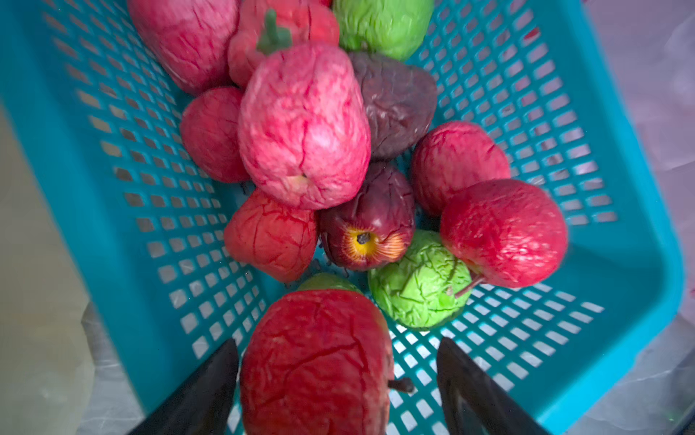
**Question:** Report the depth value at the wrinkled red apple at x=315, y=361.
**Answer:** About 8 cm.

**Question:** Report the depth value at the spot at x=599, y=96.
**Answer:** About 15 cm.

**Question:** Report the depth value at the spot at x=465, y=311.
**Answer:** About 19 cm.

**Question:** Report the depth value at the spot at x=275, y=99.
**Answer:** About 10 cm.

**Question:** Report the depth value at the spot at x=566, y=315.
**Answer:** About 15 cm.

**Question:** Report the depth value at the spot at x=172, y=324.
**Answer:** About 10 cm.

